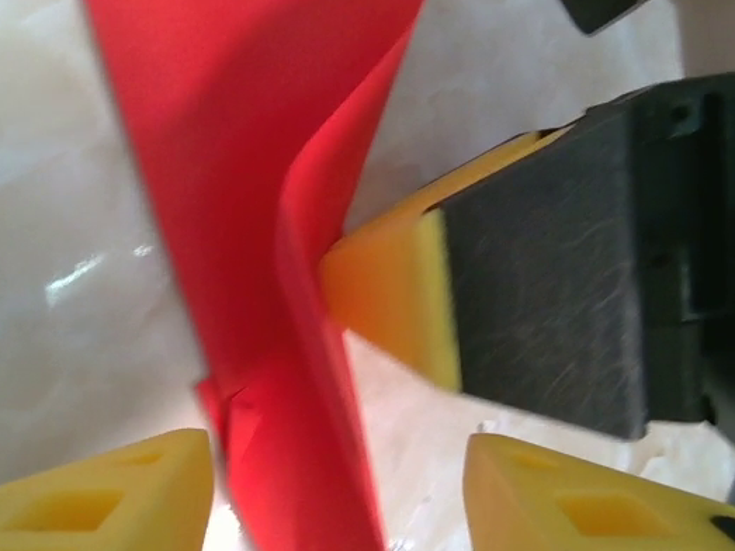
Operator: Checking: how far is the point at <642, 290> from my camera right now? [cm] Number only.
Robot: 9.6
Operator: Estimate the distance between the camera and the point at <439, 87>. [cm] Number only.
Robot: 17.8
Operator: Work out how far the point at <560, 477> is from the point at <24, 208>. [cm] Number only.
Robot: 10.7
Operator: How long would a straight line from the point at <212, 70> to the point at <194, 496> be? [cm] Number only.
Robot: 9.7
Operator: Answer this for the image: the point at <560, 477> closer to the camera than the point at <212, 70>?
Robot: Yep.
